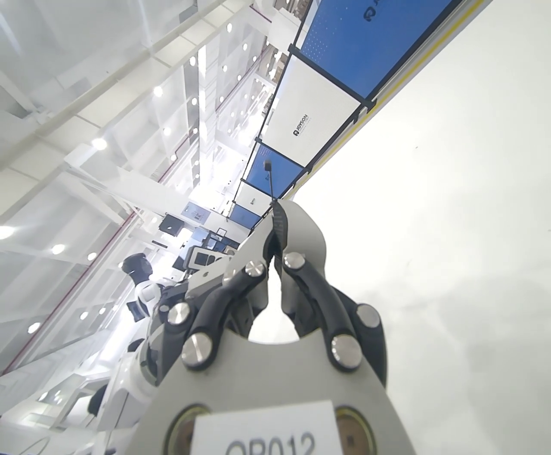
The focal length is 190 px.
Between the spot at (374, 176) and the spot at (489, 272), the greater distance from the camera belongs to the spot at (374, 176).
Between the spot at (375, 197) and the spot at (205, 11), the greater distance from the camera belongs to the spot at (205, 11).
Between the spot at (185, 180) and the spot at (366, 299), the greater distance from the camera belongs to the spot at (185, 180).
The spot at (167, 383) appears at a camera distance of 54 millimetres.
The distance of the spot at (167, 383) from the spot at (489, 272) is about 194 millimetres.
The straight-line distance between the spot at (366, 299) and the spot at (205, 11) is 5528 millimetres.
